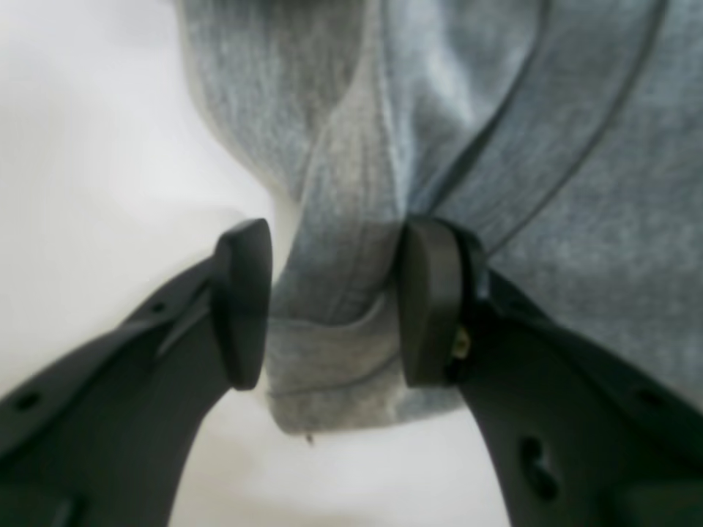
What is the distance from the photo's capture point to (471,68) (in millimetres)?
110

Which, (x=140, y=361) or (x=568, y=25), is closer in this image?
(x=140, y=361)

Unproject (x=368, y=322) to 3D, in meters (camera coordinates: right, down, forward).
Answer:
(0.005, 0.018, 0.120)

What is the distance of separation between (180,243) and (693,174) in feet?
0.53

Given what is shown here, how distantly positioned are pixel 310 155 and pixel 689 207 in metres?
0.11

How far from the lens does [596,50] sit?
0.367ft

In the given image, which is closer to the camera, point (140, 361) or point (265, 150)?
point (140, 361)

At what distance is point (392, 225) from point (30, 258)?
13.4 cm

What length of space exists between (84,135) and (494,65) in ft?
0.44

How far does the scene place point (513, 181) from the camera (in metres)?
0.12

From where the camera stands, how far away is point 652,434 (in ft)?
0.17

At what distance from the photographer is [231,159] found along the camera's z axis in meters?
0.13

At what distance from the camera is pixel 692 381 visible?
124 millimetres

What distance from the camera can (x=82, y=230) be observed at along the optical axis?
13.9cm

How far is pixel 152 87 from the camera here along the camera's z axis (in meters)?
0.13

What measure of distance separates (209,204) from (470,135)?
8.5cm

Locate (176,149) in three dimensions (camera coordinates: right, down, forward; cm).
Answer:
(-5.8, -3.8, 13.2)

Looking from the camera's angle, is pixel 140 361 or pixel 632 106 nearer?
pixel 140 361

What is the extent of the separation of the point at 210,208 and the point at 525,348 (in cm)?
10.6

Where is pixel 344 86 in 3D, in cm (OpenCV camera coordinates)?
(-0.2, -4.9, 10.9)

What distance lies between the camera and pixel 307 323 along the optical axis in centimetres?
12.1
